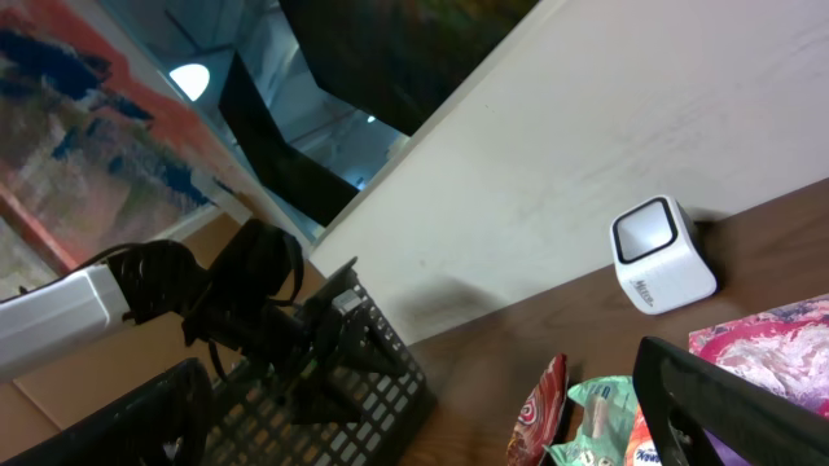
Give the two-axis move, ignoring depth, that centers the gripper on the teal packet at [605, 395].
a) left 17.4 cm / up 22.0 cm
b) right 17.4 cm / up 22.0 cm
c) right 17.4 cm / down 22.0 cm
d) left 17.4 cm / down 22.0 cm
c) right 17.4 cm / down 22.0 cm
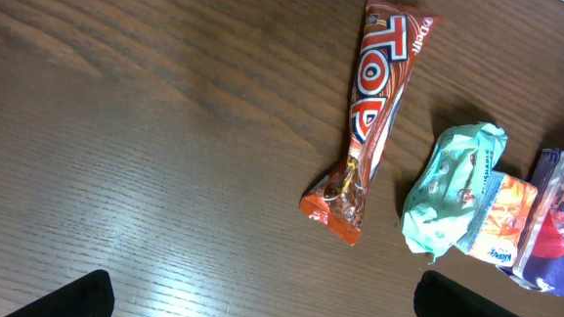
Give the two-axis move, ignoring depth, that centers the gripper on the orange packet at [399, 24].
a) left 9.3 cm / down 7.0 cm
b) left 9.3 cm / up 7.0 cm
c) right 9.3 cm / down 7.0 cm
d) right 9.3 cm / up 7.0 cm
d) right 9.3 cm / up 7.0 cm
